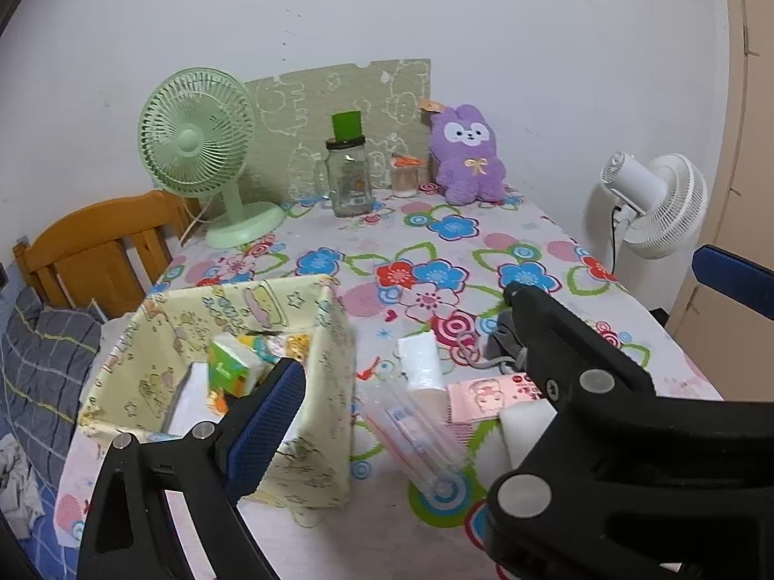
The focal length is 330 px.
> After exchanging the positions of the purple plush and the green fan seen at (198, 120), would the camera see the green fan seen at (198, 120) as the more distant of the two?
yes
> If the camera's far clipping plane were pulled steadily inward, which of the pink tissue pack or the purple plush would get clipped first?
the purple plush
> Want the yellow cartoon-print fabric box seen at (168, 333) farther from the image centre? Push it from which side, left or right?
right
> In an unaltered print of this photo, which half, left or right, should you tell a friend to check for the part of the yellow cartoon-print fabric box seen at (168, 333)?
left
> If the pink tissue pack were nudged slightly to the left in the image, would the gap between it and the white fan seen at (665, 197) in the photo shrink?
no
> Which side of the image, right or left, is nearer to the green fan seen at (198, 120)?
left
